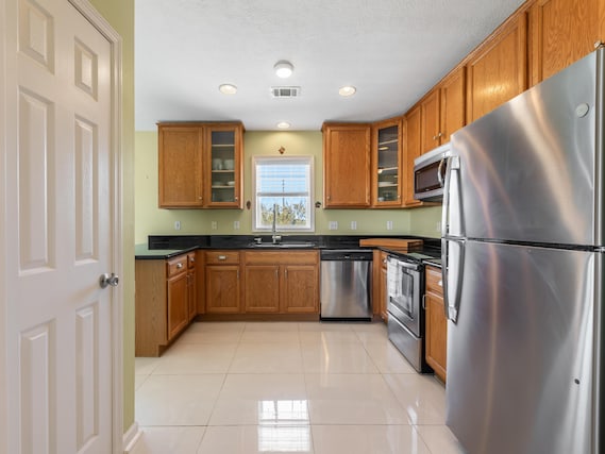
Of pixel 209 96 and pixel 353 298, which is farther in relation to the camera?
pixel 353 298

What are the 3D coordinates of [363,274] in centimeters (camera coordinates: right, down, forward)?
(70, 56, 344)

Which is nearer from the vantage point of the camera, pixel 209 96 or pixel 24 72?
pixel 24 72

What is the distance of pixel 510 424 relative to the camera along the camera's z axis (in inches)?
45.6

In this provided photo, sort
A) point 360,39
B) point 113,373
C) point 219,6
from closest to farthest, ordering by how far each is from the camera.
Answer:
point 113,373
point 219,6
point 360,39

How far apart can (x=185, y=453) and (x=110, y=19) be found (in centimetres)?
215

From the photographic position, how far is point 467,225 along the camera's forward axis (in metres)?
1.41

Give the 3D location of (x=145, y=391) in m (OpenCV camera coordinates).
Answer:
(-1.10, 1.15, 1.96)

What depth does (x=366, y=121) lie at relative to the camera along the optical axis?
368 cm

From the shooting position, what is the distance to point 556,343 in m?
0.98

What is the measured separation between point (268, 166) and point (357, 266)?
71.6 inches

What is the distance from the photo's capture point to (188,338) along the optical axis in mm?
2905

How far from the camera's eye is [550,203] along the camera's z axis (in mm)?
1000

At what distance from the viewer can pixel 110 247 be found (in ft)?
4.31

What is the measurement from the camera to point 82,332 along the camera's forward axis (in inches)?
44.4

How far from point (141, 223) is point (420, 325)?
363 centimetres

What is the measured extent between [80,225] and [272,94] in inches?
86.7

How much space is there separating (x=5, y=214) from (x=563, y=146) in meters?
1.69

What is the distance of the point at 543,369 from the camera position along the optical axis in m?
1.03

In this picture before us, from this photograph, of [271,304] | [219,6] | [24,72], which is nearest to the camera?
[24,72]

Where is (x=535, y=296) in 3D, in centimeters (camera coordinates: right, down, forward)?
(81, 24, 105)

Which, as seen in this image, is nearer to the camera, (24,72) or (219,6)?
(24,72)

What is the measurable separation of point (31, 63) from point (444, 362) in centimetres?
262
